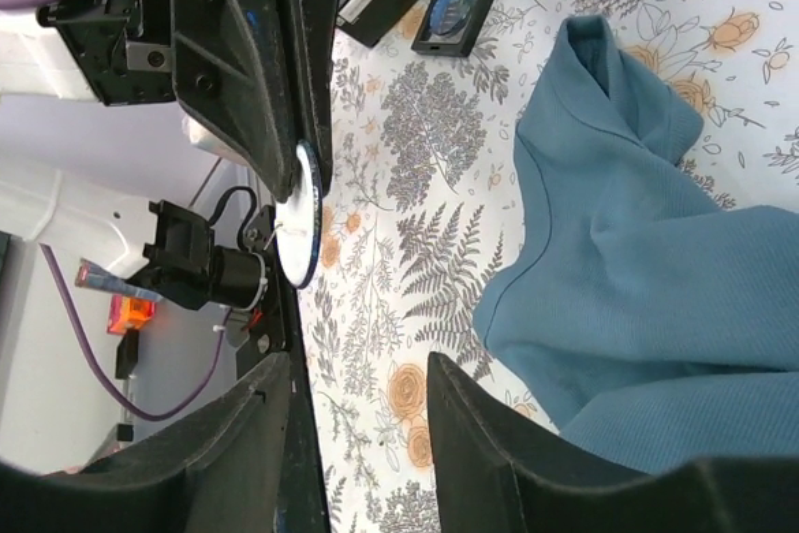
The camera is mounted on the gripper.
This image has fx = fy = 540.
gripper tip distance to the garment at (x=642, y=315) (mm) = 134
